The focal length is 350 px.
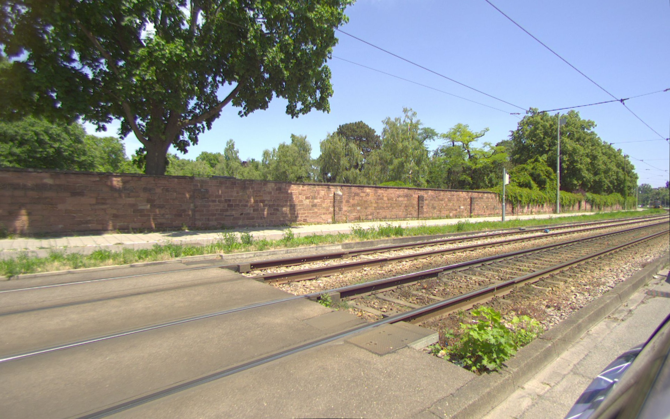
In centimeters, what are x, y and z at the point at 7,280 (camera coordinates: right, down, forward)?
(-537, 120, 577)

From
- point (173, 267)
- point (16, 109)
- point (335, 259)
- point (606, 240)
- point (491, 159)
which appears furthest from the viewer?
point (491, 159)

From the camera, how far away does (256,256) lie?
879 cm

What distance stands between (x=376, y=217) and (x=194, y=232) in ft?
35.3

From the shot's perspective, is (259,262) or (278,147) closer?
(259,262)

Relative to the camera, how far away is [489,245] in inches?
474

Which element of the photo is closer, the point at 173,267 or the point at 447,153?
the point at 173,267

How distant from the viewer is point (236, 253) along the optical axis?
8467mm

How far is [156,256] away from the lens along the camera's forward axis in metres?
7.46

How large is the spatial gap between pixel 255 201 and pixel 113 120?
6.04 meters

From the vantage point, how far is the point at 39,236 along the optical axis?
34.9 ft

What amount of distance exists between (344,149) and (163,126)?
185ft

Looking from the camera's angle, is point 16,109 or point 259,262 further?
point 16,109

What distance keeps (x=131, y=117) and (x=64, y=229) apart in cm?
520

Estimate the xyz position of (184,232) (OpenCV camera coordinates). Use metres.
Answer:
(-5.39, 0.96, 12.81)

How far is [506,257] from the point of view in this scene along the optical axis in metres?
9.29

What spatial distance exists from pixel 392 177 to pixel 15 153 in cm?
4367

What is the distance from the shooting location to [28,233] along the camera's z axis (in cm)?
1049

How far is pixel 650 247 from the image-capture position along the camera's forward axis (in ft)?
39.8

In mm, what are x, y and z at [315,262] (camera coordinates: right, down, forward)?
(-395, 1405, 8921)

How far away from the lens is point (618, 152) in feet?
254

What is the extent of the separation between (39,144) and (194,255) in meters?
51.6

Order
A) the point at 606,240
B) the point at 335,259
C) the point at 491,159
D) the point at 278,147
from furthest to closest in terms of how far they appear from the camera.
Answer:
the point at 278,147
the point at 491,159
the point at 606,240
the point at 335,259
